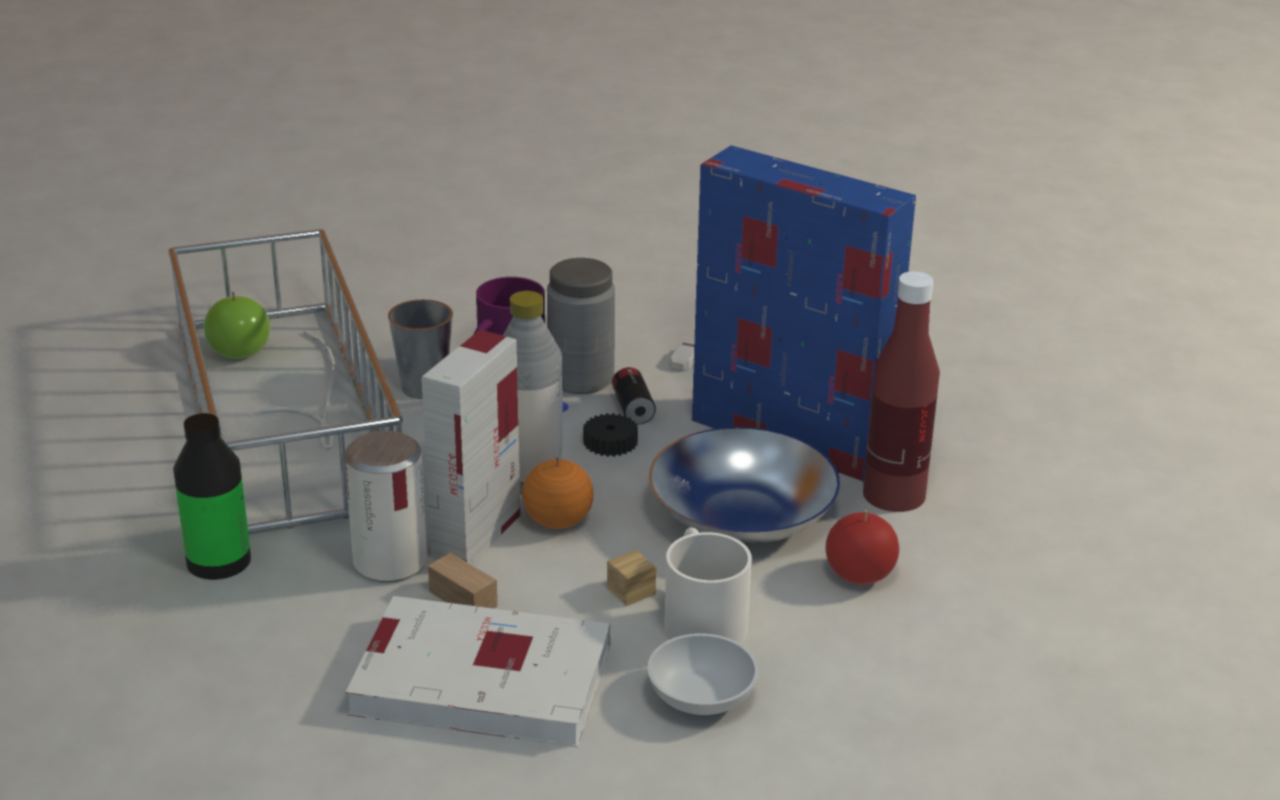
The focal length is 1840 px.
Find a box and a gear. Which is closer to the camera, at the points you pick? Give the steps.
Box: pixel (472, 445), depth ≈ 159.7 cm
Gear: pixel (610, 434), depth ≈ 181.3 cm
Depths: 159.7 < 181.3
Closer: box
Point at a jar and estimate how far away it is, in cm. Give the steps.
Location: (583, 322)
Edge pixels: (581, 258), (581, 393)
Size in pixels = 393 - 258 = 135 px
Real size ≈ 13.9 cm
Depth = focal length * real size / size in pixels = 1840 * 13.9 / 135 = 189.5 cm
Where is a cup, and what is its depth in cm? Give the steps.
Location: (419, 340)
Edge pixels: (420, 299), (420, 398)
Size in pixels = 398 - 299 = 99 px
Real size ≈ 10.3 cm
Depth = focal length * real size / size in pixels = 1840 * 10.3 / 99 = 191.4 cm
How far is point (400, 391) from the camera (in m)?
1.912
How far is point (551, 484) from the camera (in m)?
1.668
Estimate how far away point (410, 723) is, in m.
1.468
